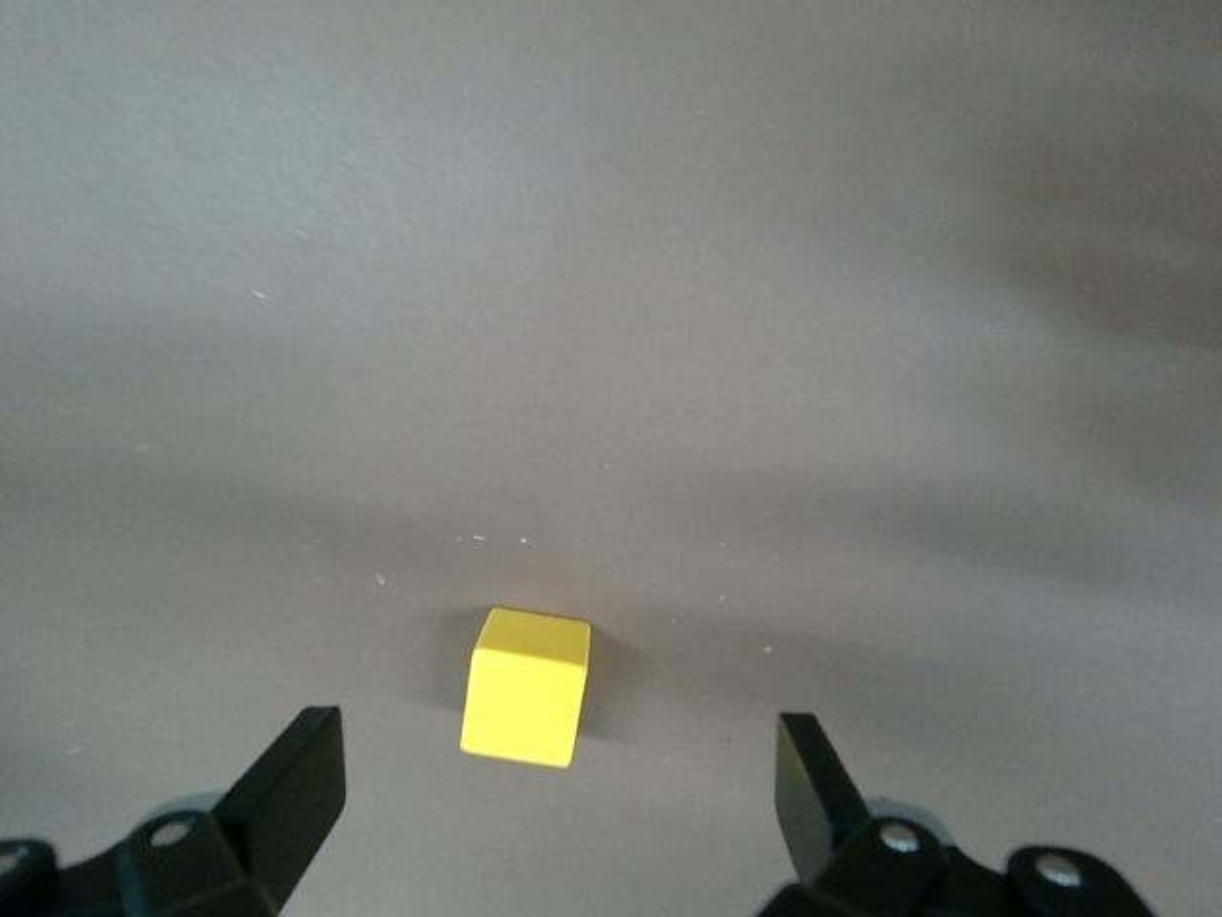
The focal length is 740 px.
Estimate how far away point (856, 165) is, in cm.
32.3
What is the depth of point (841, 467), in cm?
34.9
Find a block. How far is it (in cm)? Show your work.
Location: (526, 684)
Opposite edges: (513, 761), (538, 614)
Size in the image = √((538 - 513)² + (761 - 614)²) = 149 px
Actual size ≈ 6.7 cm
Depth = focal length · actual size / size in the image = 740 · 6.7 / 149 = 33.3 cm
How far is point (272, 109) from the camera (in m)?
0.325
